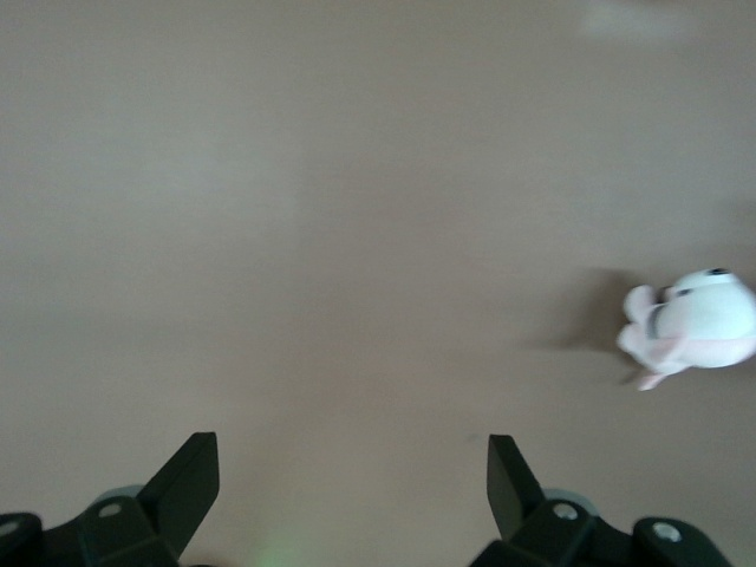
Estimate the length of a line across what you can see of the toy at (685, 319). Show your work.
Physical size ≈ 9.9 cm
Endpoints: (675, 283), (700, 367)
Apparent size = √((700 - 675)² + (367 - 283)²) = 88 px
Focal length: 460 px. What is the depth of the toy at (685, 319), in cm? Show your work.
Distance from the camera = focal length · physical size / apparent size = 460 · 9.9 / 88 = 51.8 cm
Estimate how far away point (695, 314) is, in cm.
49.9
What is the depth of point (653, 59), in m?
0.609
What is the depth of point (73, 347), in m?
0.648
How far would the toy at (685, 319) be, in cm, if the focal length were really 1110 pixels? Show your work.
Distance from the camera = focal length · physical size / apparent size = 1110 · 9.9 / 88 = 124.9 cm
